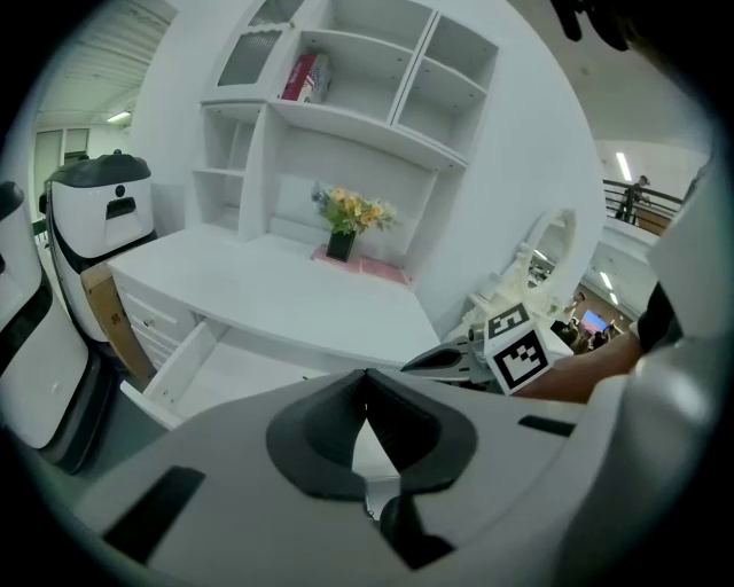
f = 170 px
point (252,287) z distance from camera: 0.397 metres
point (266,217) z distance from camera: 0.706 metres
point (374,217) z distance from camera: 0.510 metres
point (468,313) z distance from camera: 1.009 metres
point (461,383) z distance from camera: 0.176 metres
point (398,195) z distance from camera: 0.737 metres
